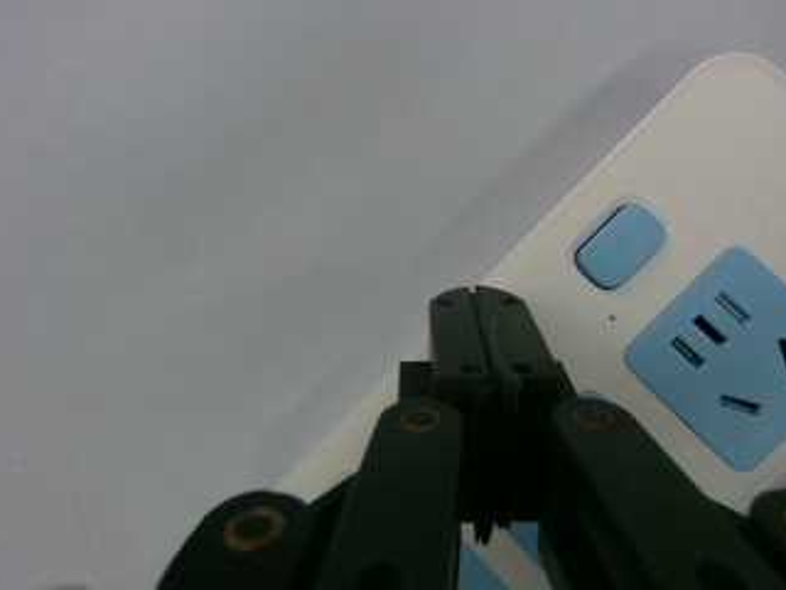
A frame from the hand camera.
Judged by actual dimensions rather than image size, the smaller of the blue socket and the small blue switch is the small blue switch.
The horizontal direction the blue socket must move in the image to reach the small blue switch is left.
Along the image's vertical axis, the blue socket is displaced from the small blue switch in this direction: down.
